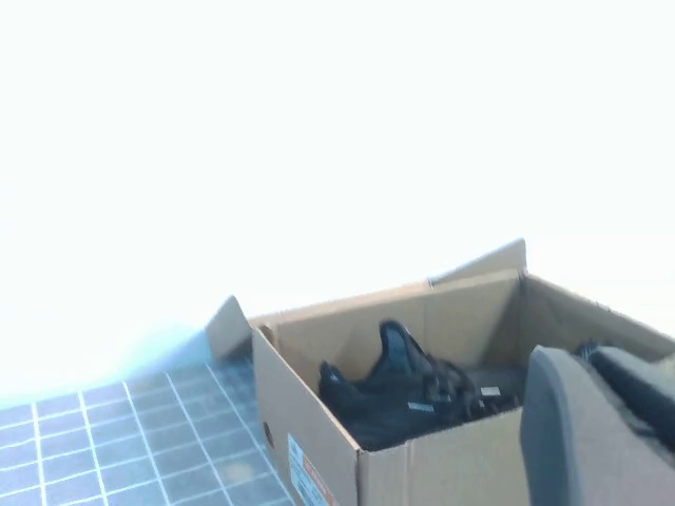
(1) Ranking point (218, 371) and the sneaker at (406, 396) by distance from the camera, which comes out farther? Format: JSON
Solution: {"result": "point (218, 371)"}
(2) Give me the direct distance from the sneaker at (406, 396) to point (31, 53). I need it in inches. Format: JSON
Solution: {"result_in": 17.8}
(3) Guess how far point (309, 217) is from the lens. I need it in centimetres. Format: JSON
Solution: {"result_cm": 76.3}
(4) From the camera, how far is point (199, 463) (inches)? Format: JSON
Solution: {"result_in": 23.5}
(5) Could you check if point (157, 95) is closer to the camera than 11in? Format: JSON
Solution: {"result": false}
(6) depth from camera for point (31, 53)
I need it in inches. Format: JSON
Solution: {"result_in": 22.6}
